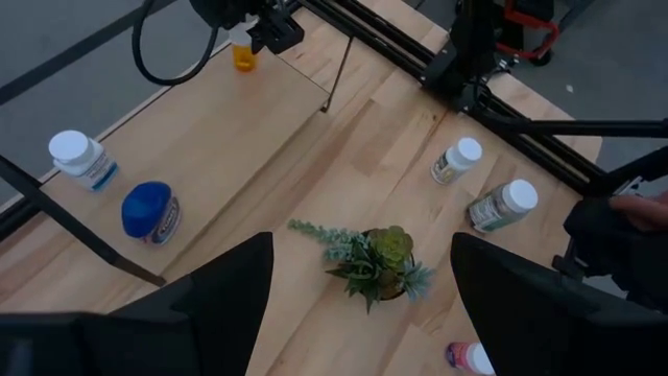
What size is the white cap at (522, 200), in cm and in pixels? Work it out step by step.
Actual span ≈ 4.8 cm
Edge pixels: (511, 183), (529, 210)
Span in the image = √((529 − 511)² + (210 − 183)²) = 32 px
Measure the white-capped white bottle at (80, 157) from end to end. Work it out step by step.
Actual span ≈ 8.2 cm
Edge pixels: (53, 138), (111, 179)
Span in the image = √((111 − 53)² + (179 − 138)²) = 71 px
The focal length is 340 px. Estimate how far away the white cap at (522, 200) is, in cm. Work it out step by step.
Distance from the camera = focal length × actual span ÷ span in the image = 340 × 4.8 ÷ 32 = 51.0 cm
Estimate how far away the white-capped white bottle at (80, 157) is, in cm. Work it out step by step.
Distance from the camera = focal length × actual span ÷ span in the image = 340 × 8.2 ÷ 71 = 39.3 cm
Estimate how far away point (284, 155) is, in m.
0.585
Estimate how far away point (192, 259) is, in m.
0.488
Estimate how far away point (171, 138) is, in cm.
50.2
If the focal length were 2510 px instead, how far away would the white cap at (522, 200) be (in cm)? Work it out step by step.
Distance from the camera = focal length × actual span ÷ span in the image = 2510 × 4.8 ÷ 32 = 376.5 cm
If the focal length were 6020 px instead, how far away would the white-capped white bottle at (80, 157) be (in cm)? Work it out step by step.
Distance from the camera = focal length × actual span ÷ span in the image = 6020 × 8.2 ÷ 71 = 695.3 cm
